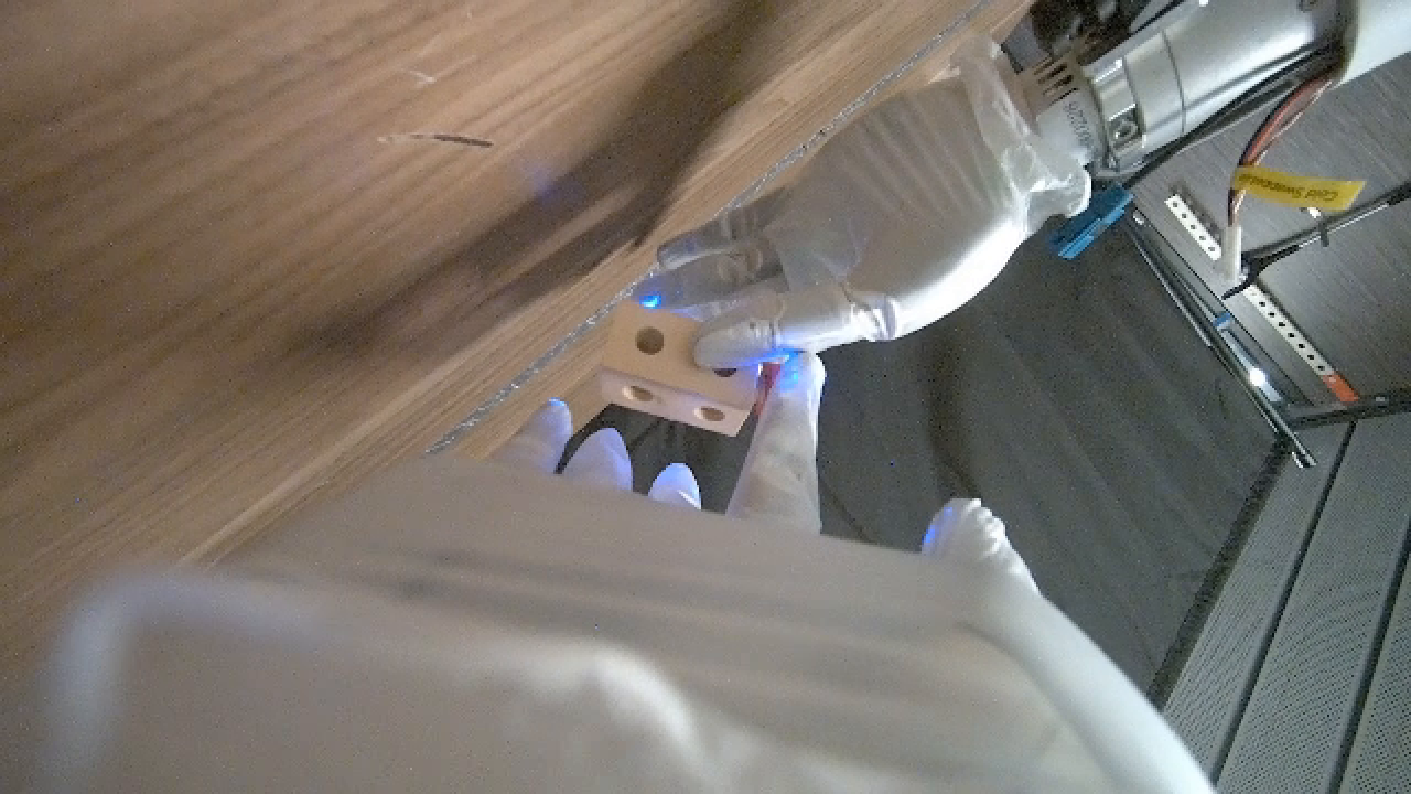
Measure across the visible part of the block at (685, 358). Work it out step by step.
Actual size ≈ 3.9 cm
Edge pixels: (668, 420), (696, 323)
Apparent size = √((696 - 668)² + (420 - 323)²) = 101 px
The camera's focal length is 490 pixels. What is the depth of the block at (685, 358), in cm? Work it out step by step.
Distance = focal length × actual size / apparent size = 490 × 3.9 / 101 = 18.9 cm
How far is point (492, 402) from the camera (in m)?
0.322
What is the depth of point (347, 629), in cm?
5.3
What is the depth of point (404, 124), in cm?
13.4
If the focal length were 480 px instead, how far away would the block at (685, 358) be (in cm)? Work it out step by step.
Distance = focal length × actual size / apparent size = 480 × 3.9 / 101 = 18.5 cm
